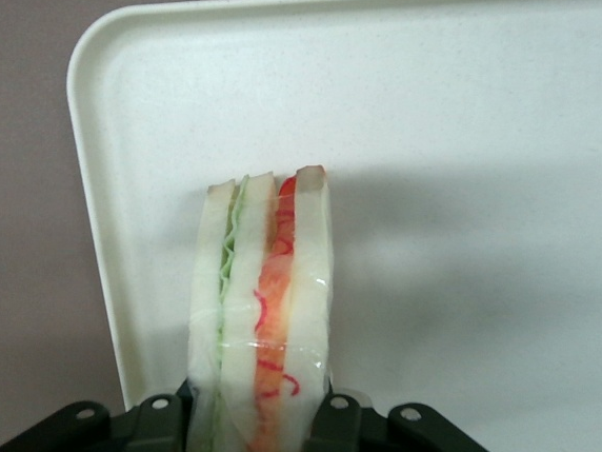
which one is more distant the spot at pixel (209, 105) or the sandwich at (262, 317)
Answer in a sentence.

As for the spot at pixel (209, 105) and the sandwich at (262, 317), the farther away is the spot at pixel (209, 105).

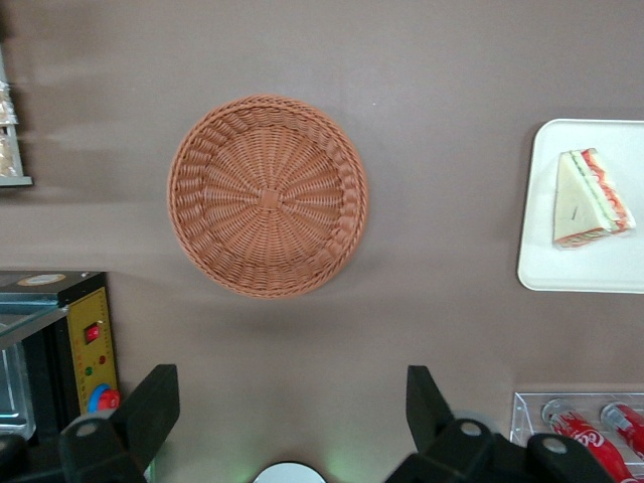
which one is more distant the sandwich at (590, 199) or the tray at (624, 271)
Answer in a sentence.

As for the sandwich at (590, 199) and the tray at (624, 271), the farther away is the tray.

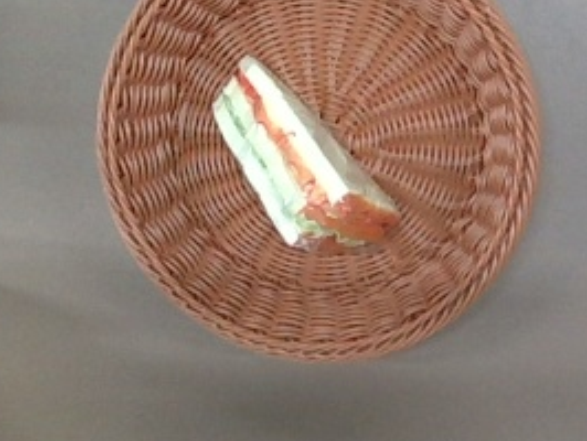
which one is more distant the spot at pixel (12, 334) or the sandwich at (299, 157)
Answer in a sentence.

As for the spot at pixel (12, 334) and the sandwich at (299, 157), the farther away is the spot at pixel (12, 334).

